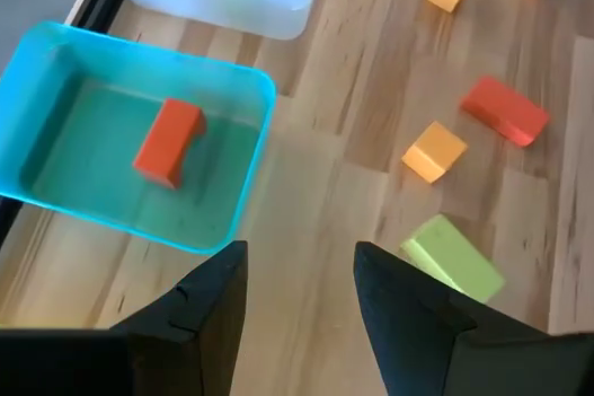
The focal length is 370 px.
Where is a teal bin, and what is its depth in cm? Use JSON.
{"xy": [12, 103], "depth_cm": 25.6}
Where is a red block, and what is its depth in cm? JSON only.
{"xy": [169, 141], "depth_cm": 26.7}
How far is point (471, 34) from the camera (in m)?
0.325
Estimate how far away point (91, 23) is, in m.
0.322
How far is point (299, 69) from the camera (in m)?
0.318
